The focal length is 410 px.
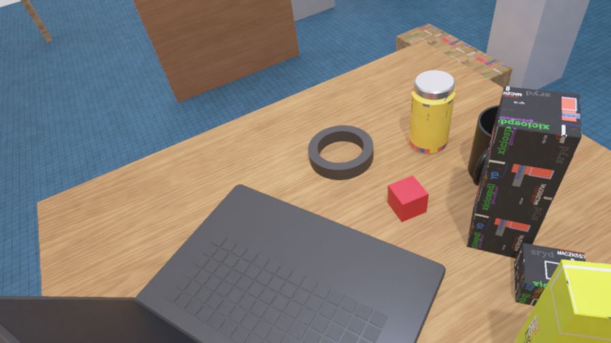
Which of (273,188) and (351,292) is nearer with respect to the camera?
(351,292)

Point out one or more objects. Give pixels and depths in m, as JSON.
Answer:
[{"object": "box", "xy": [524, 167], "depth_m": 0.417}, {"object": "laptop", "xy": [251, 287], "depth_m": 0.529}, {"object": "jar", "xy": [431, 111], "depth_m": 0.602}]

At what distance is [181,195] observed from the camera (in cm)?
67.8

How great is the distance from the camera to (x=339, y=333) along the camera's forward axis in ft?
1.553

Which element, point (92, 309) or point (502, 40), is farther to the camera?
point (502, 40)

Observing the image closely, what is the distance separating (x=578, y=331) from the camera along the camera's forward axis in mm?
303

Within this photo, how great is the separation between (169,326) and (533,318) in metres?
0.392

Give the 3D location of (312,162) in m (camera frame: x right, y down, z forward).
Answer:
(0.012, -0.014, 0.666)

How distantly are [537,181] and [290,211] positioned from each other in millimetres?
323

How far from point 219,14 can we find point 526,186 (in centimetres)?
201.3

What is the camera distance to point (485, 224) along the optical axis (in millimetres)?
498

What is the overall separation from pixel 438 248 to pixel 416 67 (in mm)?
435

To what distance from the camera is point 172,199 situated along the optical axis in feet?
2.216

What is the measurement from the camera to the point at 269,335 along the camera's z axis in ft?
1.585

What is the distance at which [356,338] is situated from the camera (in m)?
0.466

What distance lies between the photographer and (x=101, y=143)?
2161 mm

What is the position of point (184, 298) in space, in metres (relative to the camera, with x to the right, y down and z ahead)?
(-0.156, 0.164, 0.531)

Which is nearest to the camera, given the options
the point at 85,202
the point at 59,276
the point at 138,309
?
the point at 138,309
